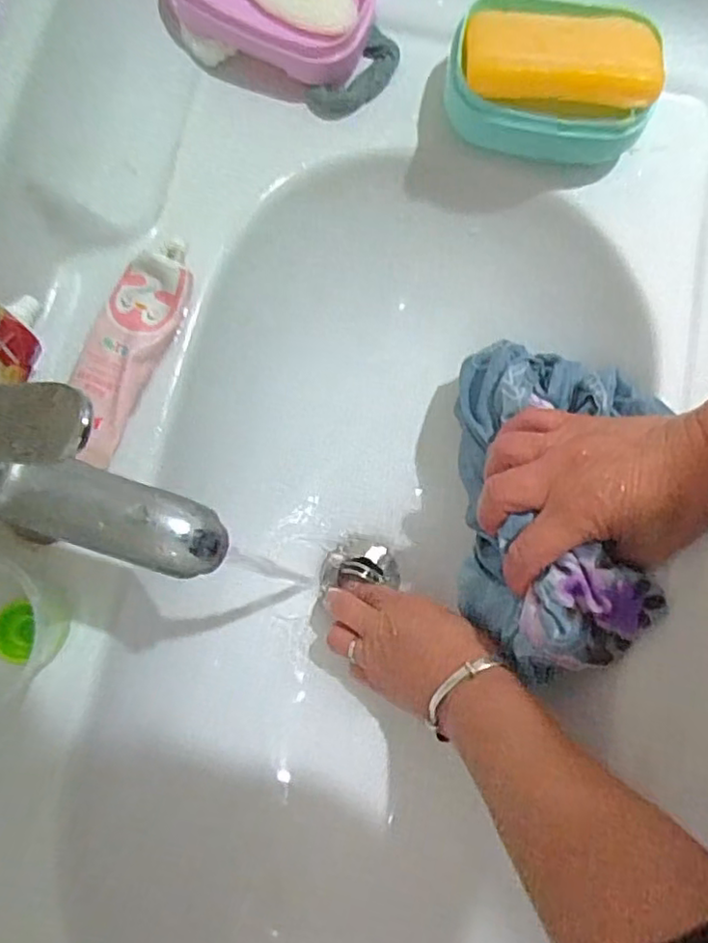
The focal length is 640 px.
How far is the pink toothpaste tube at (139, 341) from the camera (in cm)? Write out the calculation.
Edges: (184, 260), (79, 456)
Actual span ≈ 12.5 cm
Span in the image = √((184 - 79)² + (456 - 260)²) = 222 px
Depth = focal length · actual span / span in the image = 640 · 12.5 / 222 = 36.0 cm
